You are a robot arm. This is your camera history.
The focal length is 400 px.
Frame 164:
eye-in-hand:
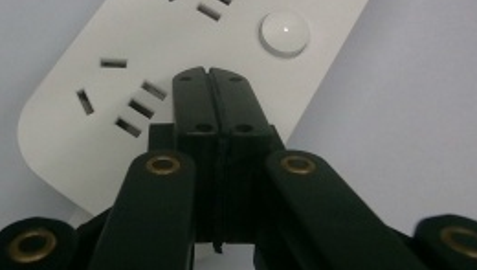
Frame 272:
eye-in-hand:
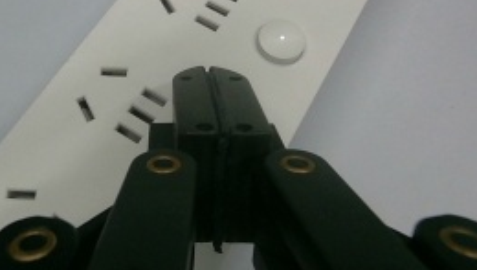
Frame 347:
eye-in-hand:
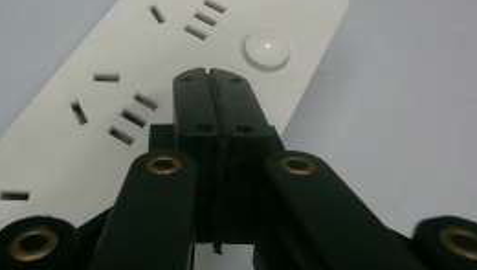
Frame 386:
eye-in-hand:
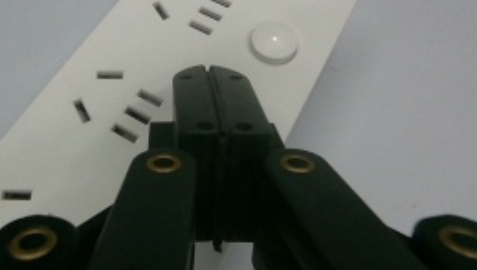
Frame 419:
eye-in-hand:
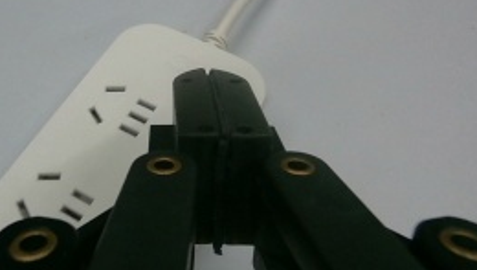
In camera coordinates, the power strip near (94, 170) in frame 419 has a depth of 139 mm.
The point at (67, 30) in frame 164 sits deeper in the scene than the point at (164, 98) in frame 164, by 26 mm.
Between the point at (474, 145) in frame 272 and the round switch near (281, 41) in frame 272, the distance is 86 mm.
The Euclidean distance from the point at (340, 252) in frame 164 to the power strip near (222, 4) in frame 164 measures 91 mm.
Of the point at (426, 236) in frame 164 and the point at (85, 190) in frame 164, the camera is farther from the point at (85, 190) in frame 164.
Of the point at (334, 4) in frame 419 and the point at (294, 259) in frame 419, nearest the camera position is the point at (294, 259) in frame 419.
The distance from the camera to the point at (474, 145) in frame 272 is 159 mm.
